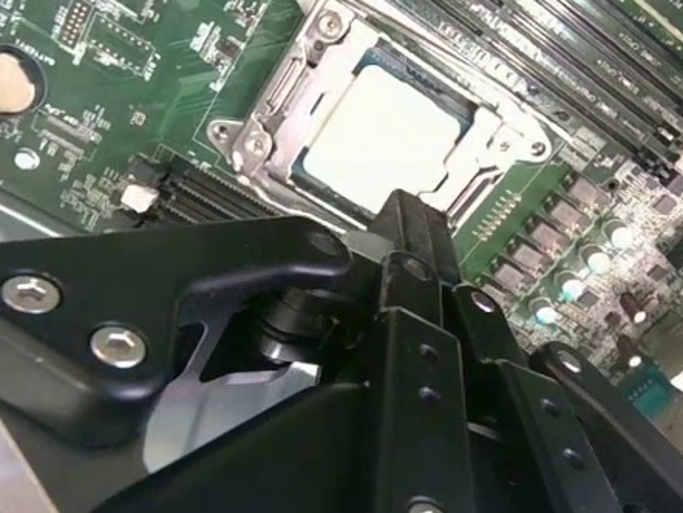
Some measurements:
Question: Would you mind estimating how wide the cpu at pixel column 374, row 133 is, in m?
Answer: about 0.045 meters

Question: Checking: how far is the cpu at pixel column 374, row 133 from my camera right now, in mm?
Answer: about 205 millimeters

